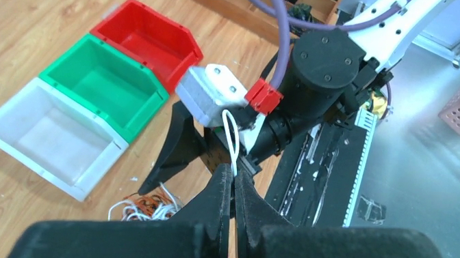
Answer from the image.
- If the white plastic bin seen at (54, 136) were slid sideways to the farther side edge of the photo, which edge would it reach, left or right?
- right
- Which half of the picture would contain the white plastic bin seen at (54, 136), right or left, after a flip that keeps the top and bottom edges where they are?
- right
